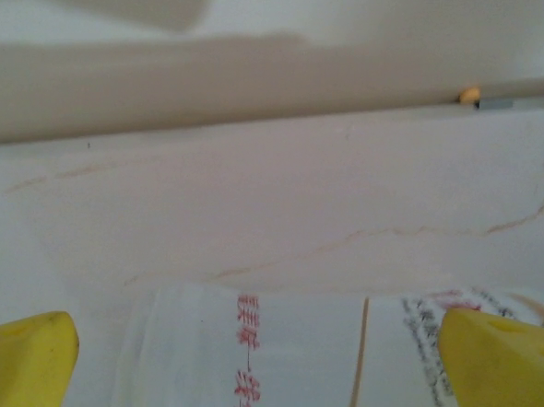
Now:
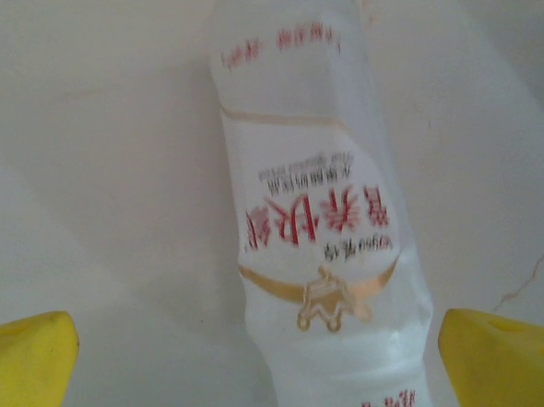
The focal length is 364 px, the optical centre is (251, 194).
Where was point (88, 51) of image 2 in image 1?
[244, 218]
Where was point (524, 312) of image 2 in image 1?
out of view
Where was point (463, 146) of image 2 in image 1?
out of view
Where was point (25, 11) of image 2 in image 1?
[187, 173]
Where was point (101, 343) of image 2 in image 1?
out of view
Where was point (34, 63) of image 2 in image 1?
[192, 230]
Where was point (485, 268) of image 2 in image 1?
out of view
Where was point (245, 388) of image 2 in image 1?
out of view
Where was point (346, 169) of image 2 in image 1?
out of view
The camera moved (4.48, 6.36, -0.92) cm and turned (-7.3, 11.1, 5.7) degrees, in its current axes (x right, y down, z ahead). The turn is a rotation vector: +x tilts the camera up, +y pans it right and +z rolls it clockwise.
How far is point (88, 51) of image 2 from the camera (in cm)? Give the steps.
Match in image 1: (244, 218)
Lens distortion: small
With the camera's turn undone = (244, 218) rotated by (7.3, -11.1, -5.7) degrees = (172, 176)
Shift in y = 176 - 51 = 125 px
Pixels from centre = 176 - 194 = -18 px
Depth = (focal length · move down - pixels from centre · move ahead) / shift = (364 · 6.36 - (-18) · (-0.92)) / 125 = (2315.04 - 16.56) / 125 = 2298.48 / 125 = 18.4 cm
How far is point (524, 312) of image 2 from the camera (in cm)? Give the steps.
Match in image 1: out of view, so can't triangulate
Depth ≈ 19.6 cm
